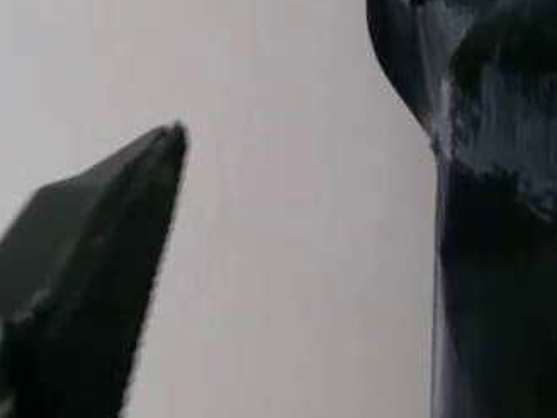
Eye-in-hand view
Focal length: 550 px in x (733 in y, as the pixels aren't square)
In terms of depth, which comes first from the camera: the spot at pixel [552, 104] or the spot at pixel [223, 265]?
the spot at pixel [552, 104]

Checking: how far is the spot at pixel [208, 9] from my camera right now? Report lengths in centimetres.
about 26.3 cm

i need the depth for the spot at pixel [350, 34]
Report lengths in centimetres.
about 20.7 cm

